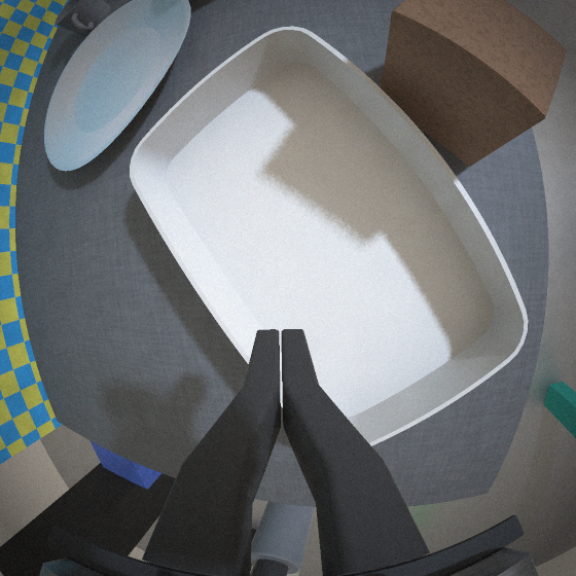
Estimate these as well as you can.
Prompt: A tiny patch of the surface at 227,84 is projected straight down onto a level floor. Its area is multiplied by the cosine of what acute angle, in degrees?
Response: 90 deg

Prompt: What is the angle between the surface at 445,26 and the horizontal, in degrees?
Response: 0 deg

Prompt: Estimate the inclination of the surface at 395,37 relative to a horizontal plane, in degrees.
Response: 90 deg

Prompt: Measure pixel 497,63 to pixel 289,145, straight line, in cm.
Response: 15.0 cm

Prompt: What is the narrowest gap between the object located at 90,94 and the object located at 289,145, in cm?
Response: 5.5 cm

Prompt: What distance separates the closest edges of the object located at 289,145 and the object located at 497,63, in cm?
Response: 1.3 cm

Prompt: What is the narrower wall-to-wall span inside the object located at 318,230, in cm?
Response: 16.2 cm

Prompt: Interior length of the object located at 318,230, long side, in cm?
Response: 27.2 cm

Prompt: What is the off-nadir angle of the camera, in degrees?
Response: 16 deg

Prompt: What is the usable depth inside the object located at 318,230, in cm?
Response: 4.3 cm

